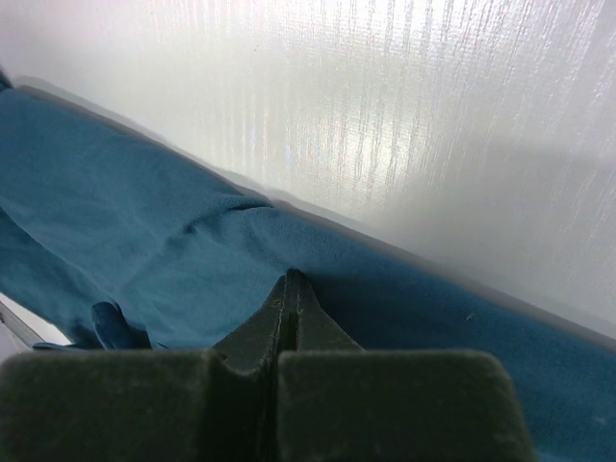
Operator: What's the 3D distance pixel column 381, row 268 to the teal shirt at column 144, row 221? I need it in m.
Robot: approx. 0.110 m
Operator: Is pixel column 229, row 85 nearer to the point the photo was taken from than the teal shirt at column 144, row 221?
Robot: yes
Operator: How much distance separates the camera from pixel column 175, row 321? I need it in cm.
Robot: approx. 19.8 cm
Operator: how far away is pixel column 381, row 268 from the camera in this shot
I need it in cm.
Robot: approx. 11.9 cm
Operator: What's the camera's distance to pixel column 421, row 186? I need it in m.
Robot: approx. 0.104 m
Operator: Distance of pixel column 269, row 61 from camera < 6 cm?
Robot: no
